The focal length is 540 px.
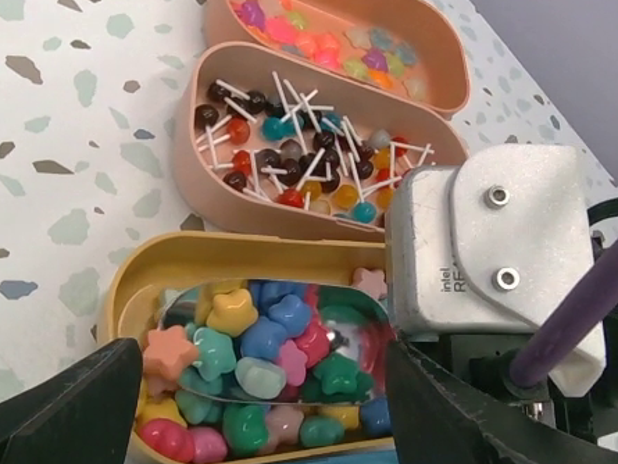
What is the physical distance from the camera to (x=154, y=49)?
0.329 meters

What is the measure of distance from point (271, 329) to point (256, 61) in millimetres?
157

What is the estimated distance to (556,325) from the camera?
0.336 feet

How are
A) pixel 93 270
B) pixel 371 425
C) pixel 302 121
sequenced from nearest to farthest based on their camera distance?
pixel 93 270 < pixel 371 425 < pixel 302 121

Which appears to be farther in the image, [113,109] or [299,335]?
[113,109]

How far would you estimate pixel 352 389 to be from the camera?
26.7cm

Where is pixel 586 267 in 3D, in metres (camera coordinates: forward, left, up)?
(0.125, -0.063, -0.008)

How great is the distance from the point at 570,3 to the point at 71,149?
48.3 cm

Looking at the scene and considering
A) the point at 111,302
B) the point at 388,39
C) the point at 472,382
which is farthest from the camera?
the point at 388,39

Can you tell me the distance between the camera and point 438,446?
9.7cm

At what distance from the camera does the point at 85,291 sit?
0.251 metres

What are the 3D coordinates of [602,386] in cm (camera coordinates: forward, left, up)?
(17.9, -9.7, -5.2)

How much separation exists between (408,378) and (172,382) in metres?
0.137

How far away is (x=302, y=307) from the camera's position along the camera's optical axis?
0.261 meters

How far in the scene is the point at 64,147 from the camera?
0.275 metres

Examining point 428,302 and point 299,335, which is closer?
point 428,302

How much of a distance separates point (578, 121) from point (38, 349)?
1.810 feet

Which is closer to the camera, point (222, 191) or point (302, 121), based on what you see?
point (222, 191)

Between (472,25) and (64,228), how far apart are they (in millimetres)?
425

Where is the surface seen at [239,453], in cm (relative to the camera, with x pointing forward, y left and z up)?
(22.4, 3.0, -9.4)

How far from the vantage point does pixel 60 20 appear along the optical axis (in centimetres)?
30.4

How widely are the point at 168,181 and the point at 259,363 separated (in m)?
0.117

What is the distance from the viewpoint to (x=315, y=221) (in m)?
0.284
